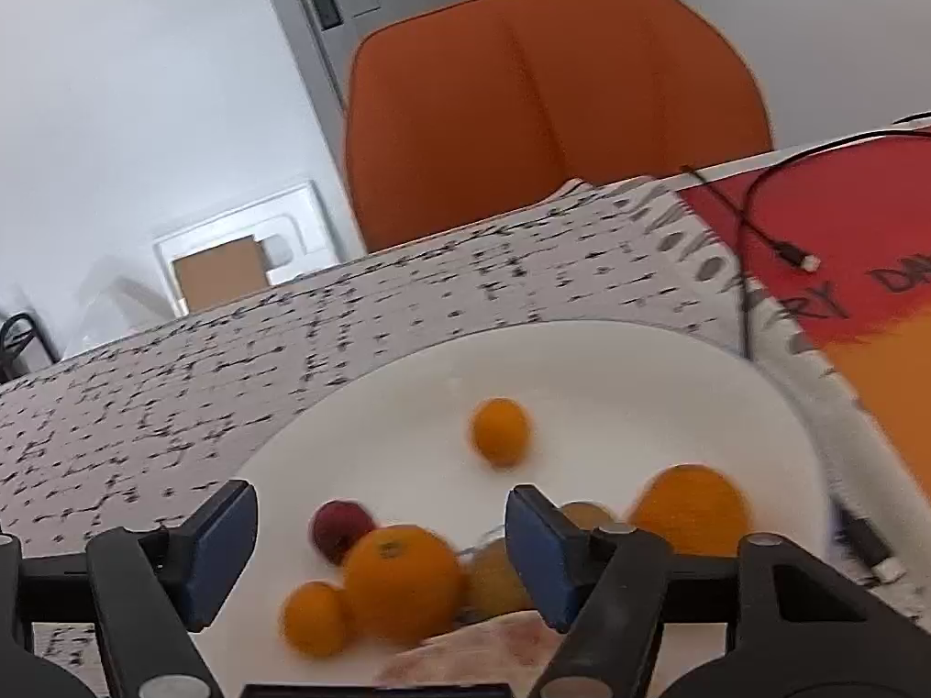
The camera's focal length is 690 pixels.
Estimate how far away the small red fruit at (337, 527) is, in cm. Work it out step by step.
True size ≈ 2.3 cm
Edge pixels: (315, 549), (361, 505)
Size in the image = √((361 - 315)² + (549 - 505)²) = 64 px
Depth = focal length · true size / size in the image = 690 · 2.3 / 64 = 24.8 cm
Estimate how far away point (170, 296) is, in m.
1.826
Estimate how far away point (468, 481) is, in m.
0.255
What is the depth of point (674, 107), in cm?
67.5
